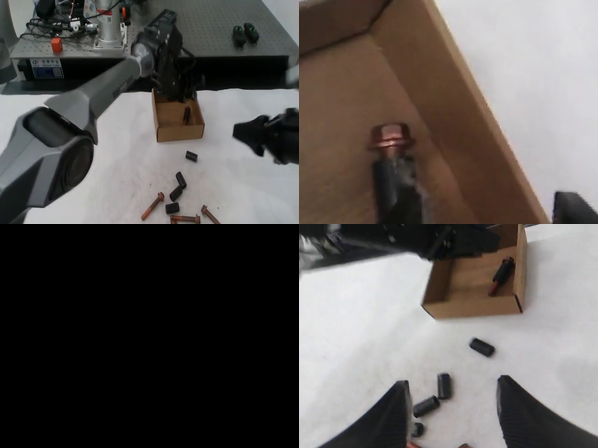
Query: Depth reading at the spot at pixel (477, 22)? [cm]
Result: about 25.7 cm
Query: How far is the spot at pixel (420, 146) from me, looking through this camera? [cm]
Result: about 23.1 cm
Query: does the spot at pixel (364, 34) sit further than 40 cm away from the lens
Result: no
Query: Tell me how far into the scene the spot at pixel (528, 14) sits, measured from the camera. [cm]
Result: about 27.0 cm
